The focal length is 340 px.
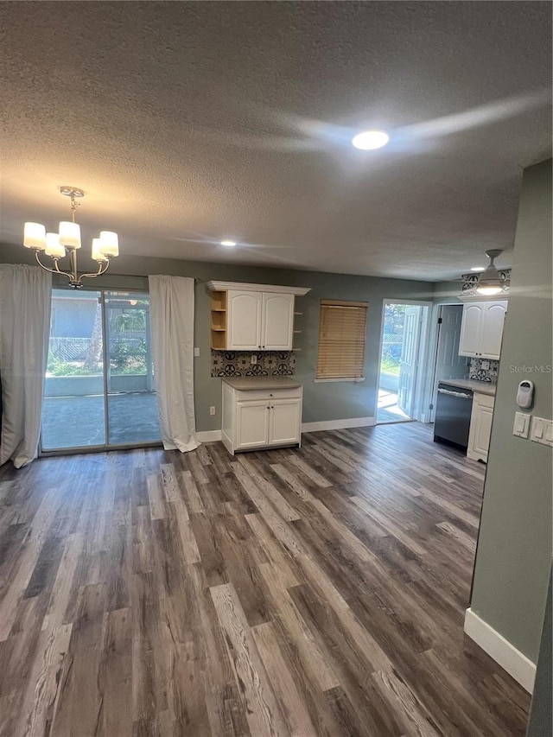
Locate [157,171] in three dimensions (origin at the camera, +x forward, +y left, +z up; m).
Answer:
(1.67, 0.58, 0.96)

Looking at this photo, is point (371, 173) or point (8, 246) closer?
point (371, 173)

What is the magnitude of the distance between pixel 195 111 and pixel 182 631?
238 cm

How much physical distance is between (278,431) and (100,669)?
9.69 feet

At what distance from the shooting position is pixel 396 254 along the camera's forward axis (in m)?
3.45

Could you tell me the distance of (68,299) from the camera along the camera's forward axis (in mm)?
3936

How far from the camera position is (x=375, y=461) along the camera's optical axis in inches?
163

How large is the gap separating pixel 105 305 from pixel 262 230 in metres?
2.36

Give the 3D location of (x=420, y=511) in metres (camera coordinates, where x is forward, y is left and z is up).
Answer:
(3.07, -1.29, -1.28)

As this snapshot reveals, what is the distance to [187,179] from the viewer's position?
1.76m

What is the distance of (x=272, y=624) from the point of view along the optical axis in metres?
1.87

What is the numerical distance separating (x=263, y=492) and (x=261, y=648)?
1.61 meters

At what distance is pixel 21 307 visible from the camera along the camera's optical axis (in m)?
3.59

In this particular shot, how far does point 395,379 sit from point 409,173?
6480 mm

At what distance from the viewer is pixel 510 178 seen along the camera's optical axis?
5.37 ft

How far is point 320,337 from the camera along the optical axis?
5.14 m

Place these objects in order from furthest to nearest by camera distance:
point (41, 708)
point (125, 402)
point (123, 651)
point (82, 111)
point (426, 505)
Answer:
point (125, 402), point (426, 505), point (123, 651), point (41, 708), point (82, 111)

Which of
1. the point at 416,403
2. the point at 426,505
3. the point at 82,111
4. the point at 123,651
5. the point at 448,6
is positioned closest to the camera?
the point at 448,6

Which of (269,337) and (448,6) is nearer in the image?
(448,6)

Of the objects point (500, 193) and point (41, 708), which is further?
point (500, 193)

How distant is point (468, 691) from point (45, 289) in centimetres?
457

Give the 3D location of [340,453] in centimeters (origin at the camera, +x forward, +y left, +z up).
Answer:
(439, -83, -109)

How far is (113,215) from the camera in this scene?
240 cm
